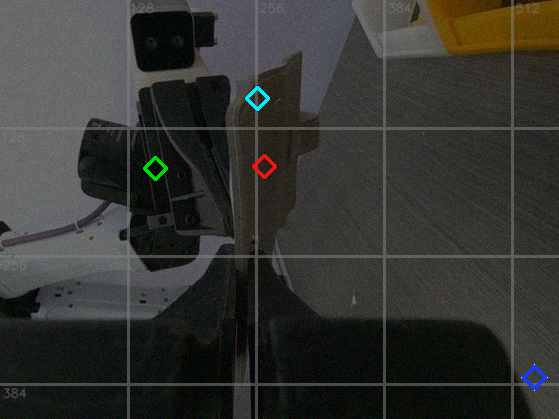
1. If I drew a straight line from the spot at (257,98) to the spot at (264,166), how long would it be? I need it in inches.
0.9 in
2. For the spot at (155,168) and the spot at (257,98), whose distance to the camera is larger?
the spot at (155,168)
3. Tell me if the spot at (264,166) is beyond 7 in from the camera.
no
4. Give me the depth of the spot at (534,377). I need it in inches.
8.9 in
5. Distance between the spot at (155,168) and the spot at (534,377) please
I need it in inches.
10.5 in
